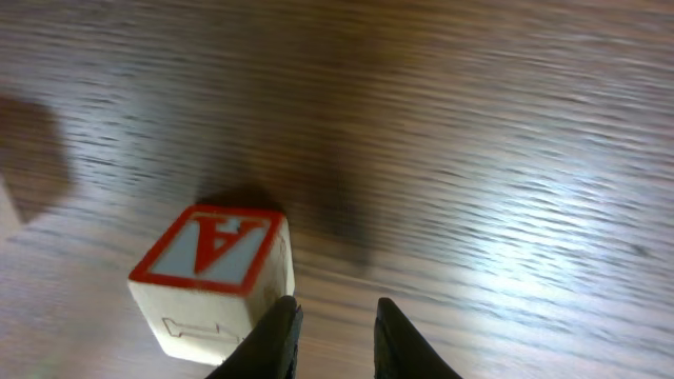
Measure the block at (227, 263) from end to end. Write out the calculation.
Actual size ≈ 4.3 cm
Opposite edges: (154, 334), (279, 213)
Size in pixels = √((279 - 154)² + (334 - 213)²) = 174 px
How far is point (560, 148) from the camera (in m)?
0.07
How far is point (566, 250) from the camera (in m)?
0.09
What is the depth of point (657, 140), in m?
0.07
